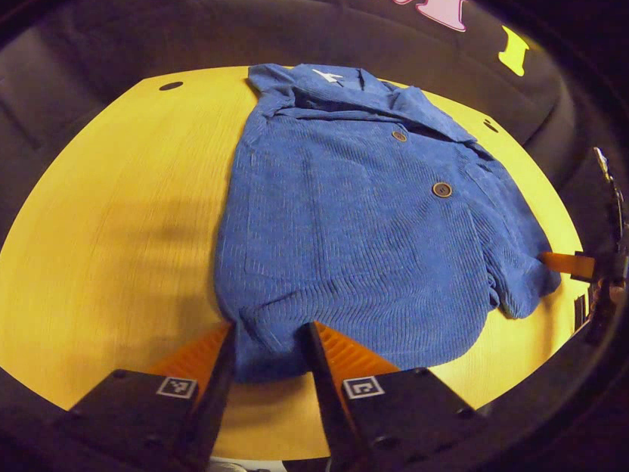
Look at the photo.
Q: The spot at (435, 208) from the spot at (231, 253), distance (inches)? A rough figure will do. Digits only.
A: 8
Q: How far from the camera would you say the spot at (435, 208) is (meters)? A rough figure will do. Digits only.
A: 0.22
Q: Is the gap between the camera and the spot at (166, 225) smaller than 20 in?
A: Yes.
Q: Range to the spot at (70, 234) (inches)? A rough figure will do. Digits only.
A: 6
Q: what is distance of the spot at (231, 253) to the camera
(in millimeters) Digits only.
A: 161
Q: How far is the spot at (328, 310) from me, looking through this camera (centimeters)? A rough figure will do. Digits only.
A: 15
